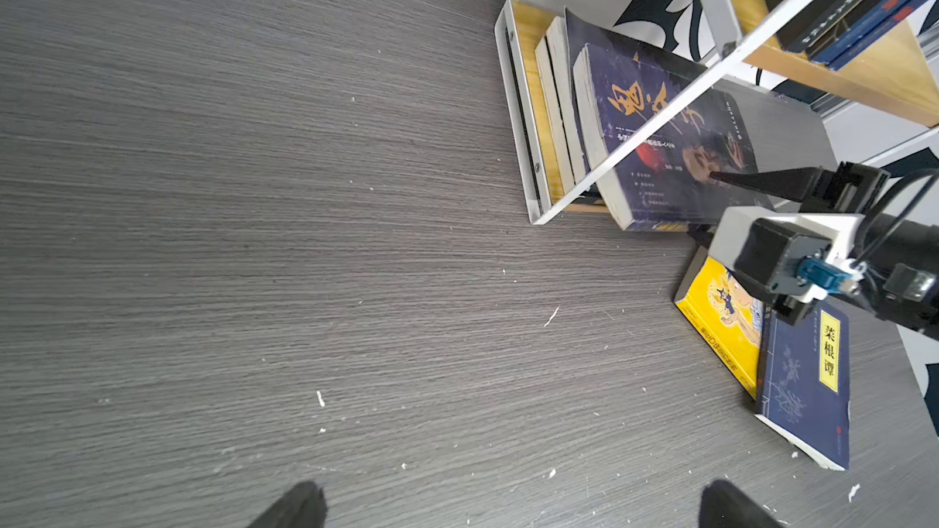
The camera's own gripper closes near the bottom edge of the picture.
From the wrist cam's viewpoint, getting the tool on the navy calligraphy book at [662, 147] means going up.
In the gripper's forward direction, the gap from the tips to the yellow book at [724, 322] measures 30 cm.
Relative to my fingers, the navy calligraphy book at [662, 147] is on my right.
The navy calligraphy book at [662, 147] lies ahead of the gripper tips, along the gripper axis, by 29 cm.
In the left-right direction, the yellow book at [724, 322] is displaced from the claw by 24 cm right.
